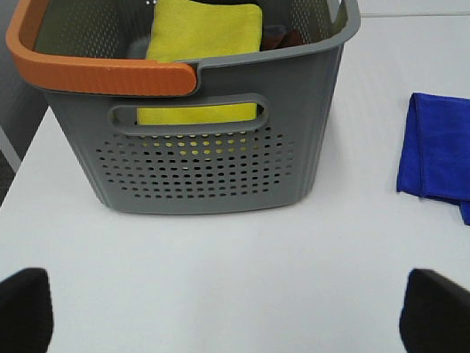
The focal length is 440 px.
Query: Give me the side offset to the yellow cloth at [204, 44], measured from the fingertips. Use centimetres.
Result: Just about 2.2 cm to the left.
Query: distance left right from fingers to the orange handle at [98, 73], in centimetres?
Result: Maybe 8.0 cm to the left.
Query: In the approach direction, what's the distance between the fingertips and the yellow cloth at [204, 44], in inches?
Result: The yellow cloth at [204, 44]: 16.6 in.
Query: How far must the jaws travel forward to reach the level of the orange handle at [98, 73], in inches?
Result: 7.3 in along the approach axis.
